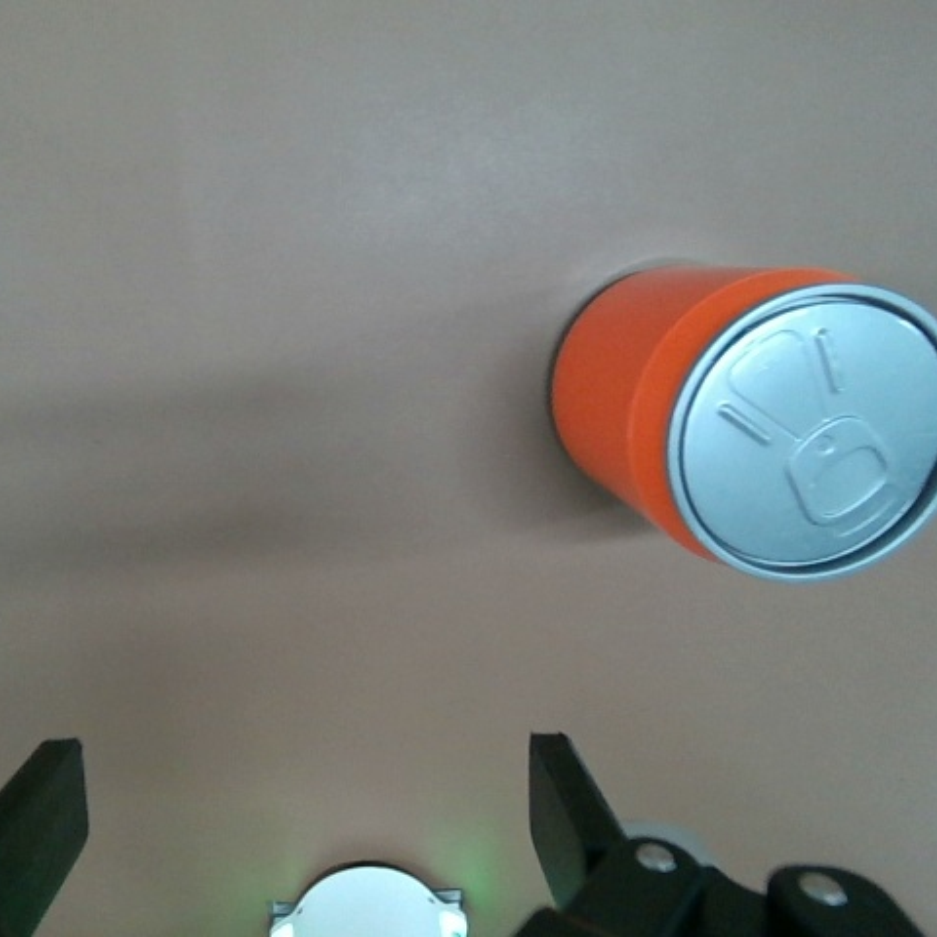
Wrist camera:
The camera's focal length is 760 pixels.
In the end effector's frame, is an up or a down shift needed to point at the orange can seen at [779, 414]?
To aim directly at the orange can seen at [779, 414], the end effector must shift, in its own frame, up.
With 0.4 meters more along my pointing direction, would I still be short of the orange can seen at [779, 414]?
No
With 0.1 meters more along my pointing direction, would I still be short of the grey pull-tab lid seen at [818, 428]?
Yes
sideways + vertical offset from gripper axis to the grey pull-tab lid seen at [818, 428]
It's 10.3 inches right and 2.2 inches up in the gripper's frame.
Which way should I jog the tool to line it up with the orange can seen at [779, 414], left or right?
Right!
